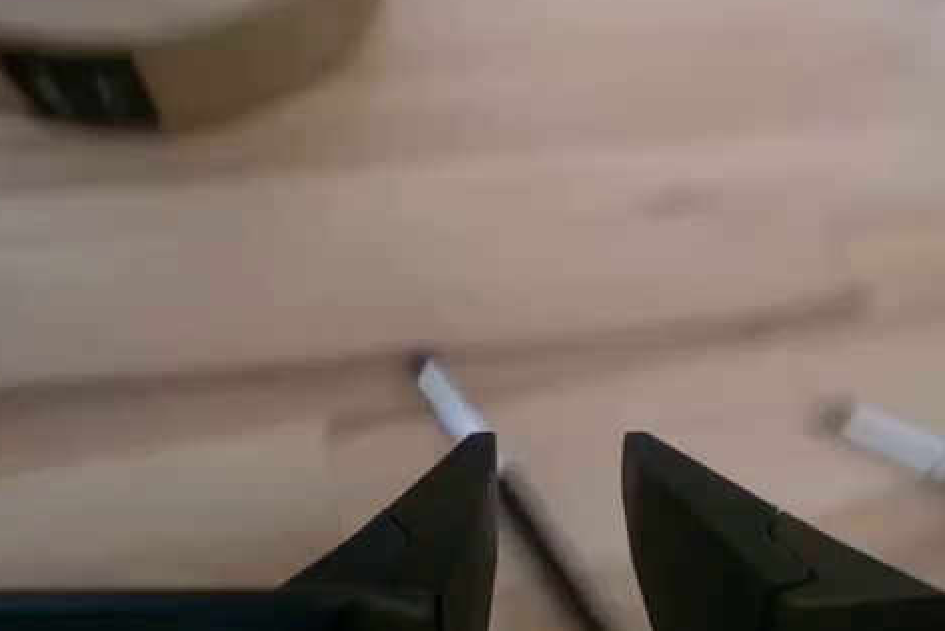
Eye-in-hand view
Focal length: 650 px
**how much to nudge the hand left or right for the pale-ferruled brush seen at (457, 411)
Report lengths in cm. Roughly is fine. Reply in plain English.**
That's 2 cm to the left.

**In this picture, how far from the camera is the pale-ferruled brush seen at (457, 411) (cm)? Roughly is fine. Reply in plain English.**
16 cm.

